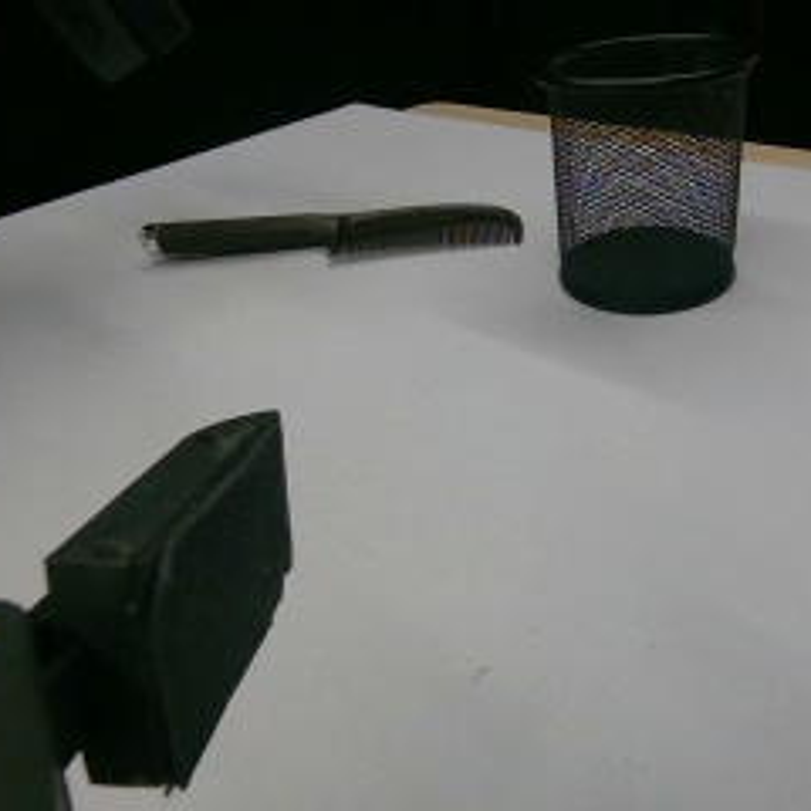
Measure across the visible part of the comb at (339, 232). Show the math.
True span ≈ 21.5 cm
Endpoints: (144, 246), (518, 221)
Span in pixels = √((518 − 144)² + (246 − 221)²) = 375 px
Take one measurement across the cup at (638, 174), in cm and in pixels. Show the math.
True span ≈ 7.5 cm
Endpoints: (555, 174), (738, 174)
Span in pixels = 738 − 555 = 183 px
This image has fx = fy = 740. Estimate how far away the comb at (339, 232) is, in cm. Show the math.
Distance = focal length × true span ÷ span in pixels = 740 × 21.5 ÷ 375 = 42.4 cm
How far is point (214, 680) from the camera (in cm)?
7.5
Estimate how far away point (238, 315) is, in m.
0.363
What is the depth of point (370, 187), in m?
0.499
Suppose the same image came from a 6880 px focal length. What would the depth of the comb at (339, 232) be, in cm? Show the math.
Distance = focal length × true span ÷ span in pixels = 6880 × 21.5 ÷ 375 = 394.5 cm
